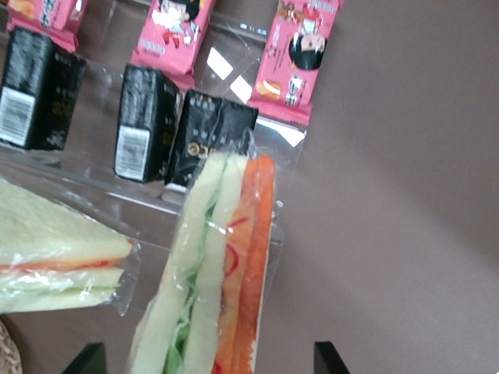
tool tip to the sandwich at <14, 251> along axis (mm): 29
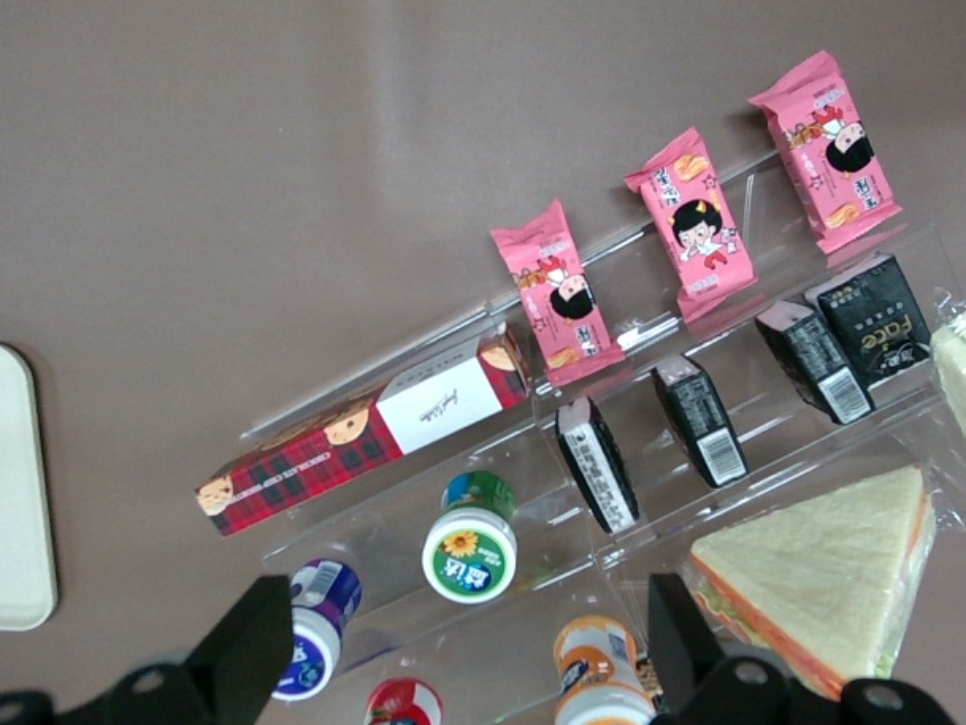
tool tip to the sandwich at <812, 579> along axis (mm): 148
